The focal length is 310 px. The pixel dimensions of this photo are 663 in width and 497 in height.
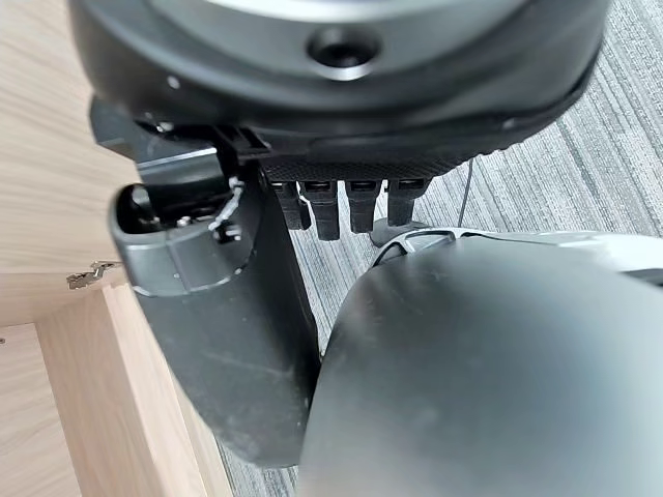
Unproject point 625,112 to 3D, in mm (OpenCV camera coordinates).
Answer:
(495, -248, 520)

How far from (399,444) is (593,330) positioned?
4.6 cm

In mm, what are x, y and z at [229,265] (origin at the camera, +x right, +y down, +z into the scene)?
(-22, 1, 67)

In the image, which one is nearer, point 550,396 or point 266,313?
point 550,396

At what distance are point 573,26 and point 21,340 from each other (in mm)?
1011

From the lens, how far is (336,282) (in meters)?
0.638

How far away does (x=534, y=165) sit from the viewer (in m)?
0.553

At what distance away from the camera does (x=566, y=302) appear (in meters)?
0.074

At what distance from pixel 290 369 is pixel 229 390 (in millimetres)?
17

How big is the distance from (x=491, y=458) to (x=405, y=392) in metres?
0.020

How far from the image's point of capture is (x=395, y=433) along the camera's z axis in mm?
64

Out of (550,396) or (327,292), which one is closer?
(550,396)

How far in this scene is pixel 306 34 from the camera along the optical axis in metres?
0.045

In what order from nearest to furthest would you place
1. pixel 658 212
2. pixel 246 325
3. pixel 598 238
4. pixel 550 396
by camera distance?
pixel 550 396, pixel 246 325, pixel 598 238, pixel 658 212

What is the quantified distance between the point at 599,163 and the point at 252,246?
0.678 meters

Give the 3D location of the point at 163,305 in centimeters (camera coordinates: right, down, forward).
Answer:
(-3.7, 1.0, 7.0)

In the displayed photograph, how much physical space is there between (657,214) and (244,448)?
2.295 ft

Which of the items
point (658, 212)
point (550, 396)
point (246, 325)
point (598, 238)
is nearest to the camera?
point (550, 396)

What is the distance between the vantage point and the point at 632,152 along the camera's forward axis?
51.5cm

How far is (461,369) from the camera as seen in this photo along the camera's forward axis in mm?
68

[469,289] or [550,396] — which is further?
[469,289]

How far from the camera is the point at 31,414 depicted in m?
0.668

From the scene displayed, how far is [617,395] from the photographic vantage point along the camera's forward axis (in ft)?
0.169
